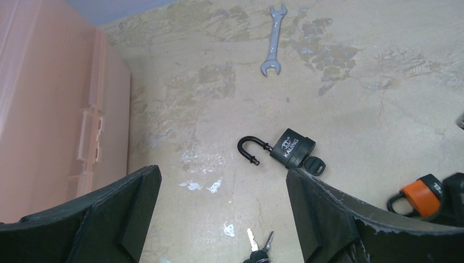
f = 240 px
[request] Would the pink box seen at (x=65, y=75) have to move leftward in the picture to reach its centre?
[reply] no
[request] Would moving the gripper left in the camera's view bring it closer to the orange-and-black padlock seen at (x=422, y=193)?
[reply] no
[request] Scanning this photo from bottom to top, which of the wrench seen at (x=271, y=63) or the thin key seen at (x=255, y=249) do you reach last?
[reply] the wrench
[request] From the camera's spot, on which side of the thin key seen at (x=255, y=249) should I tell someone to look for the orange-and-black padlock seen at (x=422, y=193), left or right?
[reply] right
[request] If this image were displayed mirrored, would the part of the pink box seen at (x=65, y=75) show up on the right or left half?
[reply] right
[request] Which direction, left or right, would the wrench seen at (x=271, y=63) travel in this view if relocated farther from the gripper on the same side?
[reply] right
